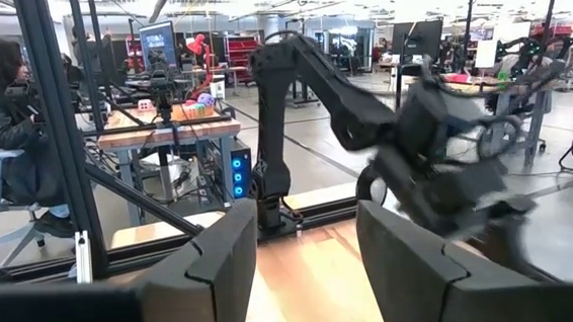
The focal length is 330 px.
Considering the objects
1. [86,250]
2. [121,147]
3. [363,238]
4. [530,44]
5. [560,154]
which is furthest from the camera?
[560,154]

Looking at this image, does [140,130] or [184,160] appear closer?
[140,130]

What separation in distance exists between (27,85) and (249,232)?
2.217 m

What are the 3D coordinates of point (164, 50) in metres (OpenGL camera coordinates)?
(-1.099, 0.997, -2.920)

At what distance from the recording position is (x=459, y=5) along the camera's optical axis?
448.1cm

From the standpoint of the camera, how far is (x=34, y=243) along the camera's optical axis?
7.349ft

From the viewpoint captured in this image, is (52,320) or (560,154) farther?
(560,154)

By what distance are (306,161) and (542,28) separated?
255.7 centimetres

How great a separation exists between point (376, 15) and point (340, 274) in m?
5.699

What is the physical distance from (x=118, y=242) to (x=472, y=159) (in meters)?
0.727

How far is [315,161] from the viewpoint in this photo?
12.167ft

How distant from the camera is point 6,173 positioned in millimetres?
1789

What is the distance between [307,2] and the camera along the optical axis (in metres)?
5.430

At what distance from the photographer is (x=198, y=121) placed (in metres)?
1.979

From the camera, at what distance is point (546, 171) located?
319.8cm

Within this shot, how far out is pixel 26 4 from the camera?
476 millimetres

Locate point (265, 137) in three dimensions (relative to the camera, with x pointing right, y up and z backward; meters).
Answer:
(-0.043, 0.049, -0.672)

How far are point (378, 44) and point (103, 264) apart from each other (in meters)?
5.609

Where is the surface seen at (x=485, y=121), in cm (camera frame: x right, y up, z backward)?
(22.4, 4.5, -37.3)

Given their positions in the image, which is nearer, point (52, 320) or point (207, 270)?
point (52, 320)

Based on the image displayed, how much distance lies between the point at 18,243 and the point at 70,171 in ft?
7.221

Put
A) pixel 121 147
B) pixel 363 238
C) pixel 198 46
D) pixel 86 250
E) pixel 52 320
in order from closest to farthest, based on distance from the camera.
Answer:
pixel 52 320 < pixel 363 238 < pixel 86 250 < pixel 121 147 < pixel 198 46

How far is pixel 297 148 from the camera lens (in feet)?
13.695
